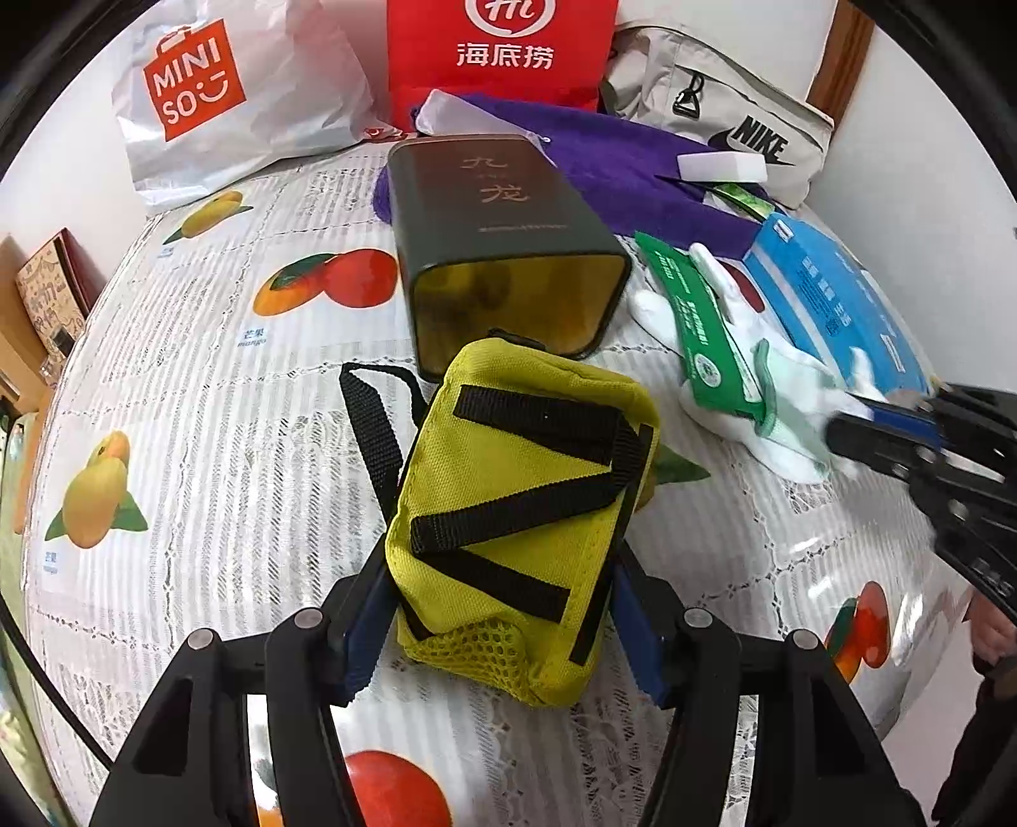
The yellow pouch at column 527, row 463 is approximately 6.1 cm in width.
Measured in 3D, the distance from the yellow pouch at column 527, row 463 to the purple cloth at column 612, row 159 is 34.5 cm.
The yellow pouch at column 527, row 463 sits 11.1 cm from the camera.
